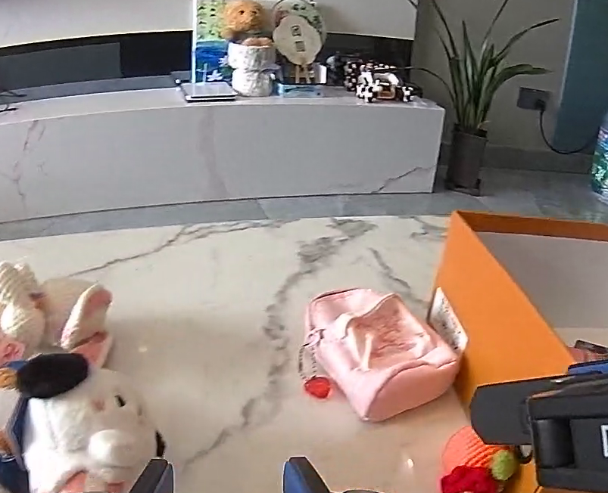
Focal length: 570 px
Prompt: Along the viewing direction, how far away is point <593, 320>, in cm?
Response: 53.0 cm

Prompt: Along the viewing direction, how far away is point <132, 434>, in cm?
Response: 27.2 cm

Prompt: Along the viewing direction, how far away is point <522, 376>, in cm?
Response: 33.3 cm

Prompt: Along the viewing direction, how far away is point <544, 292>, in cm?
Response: 50.1 cm

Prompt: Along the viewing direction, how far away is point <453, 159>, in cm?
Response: 201.2 cm

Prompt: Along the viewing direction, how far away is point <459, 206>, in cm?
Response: 190.9 cm

